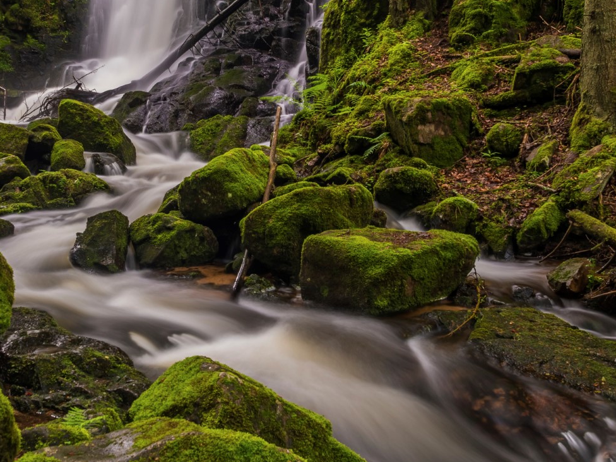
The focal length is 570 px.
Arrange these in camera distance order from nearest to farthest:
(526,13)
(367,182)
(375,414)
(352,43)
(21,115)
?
(375,414) → (367,182) → (526,13) → (352,43) → (21,115)

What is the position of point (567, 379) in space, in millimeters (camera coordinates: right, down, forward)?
(1808, 1042, 4280)

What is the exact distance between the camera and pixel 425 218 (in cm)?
719

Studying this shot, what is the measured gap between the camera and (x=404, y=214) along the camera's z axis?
297 inches

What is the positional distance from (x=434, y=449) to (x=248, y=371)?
1.58 m

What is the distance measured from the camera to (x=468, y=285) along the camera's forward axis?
5.88 meters

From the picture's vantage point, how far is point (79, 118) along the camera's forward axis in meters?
12.5

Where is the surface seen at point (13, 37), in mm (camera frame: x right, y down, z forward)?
(-10792, -7075, 19412)

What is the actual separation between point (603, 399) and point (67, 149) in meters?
10.7

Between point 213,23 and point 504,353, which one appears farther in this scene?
point 213,23

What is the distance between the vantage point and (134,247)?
7.64 meters

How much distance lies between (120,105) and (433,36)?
9318mm

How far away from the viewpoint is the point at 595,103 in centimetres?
679

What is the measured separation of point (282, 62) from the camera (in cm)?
1681

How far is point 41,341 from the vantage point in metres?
4.39

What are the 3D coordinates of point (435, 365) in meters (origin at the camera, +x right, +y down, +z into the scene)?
(1.00, 1.07, 4.76)

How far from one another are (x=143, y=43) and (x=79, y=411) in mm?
19687

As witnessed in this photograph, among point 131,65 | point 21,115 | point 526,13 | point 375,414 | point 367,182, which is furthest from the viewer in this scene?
point 131,65

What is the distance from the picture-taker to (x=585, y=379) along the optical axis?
426cm

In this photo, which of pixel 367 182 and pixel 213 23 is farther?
pixel 213 23

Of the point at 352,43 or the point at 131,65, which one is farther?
the point at 131,65

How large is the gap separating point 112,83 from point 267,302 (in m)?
15.3

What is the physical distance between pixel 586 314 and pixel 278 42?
1371cm
